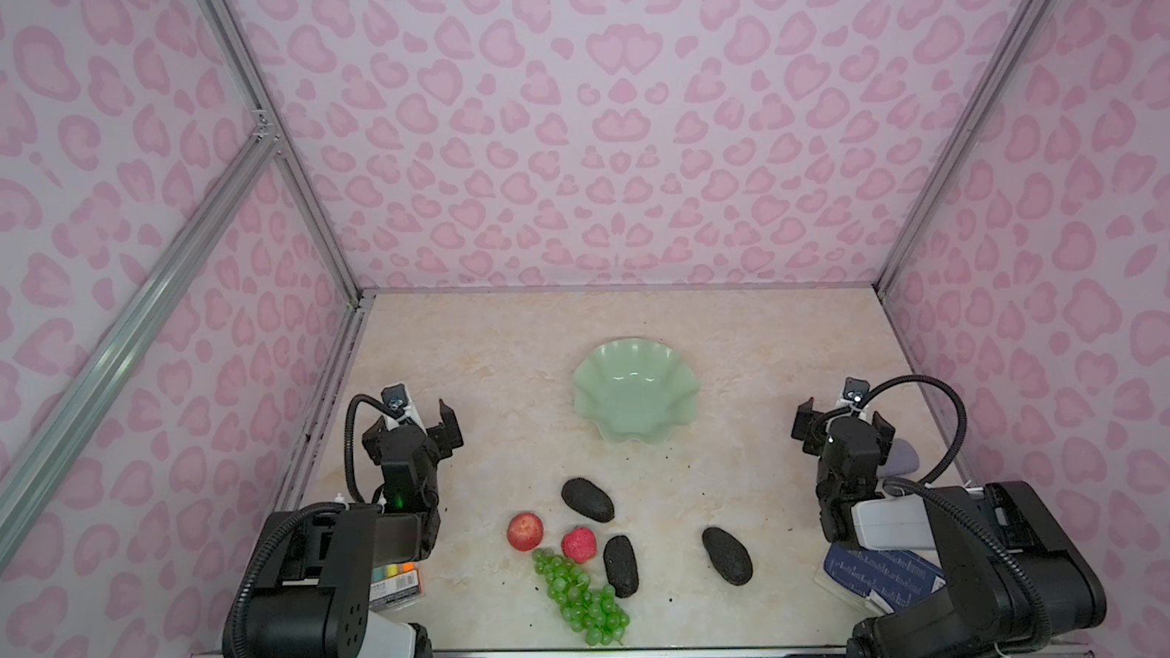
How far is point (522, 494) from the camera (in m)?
0.93
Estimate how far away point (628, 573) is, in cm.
80.6
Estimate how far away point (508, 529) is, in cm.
86.6
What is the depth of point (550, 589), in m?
0.80
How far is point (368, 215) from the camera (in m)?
1.12
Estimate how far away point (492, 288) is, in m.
1.26
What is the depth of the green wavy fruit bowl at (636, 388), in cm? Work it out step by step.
Physical size ≈ 22.9 cm
Edges: (573, 388), (699, 388)
Apparent size = 699 - 573 = 126 px
Focal length ≈ 560 px
Depth = focal length × physical size / apparent size = 560 × 22.9 / 126 = 101.8 cm
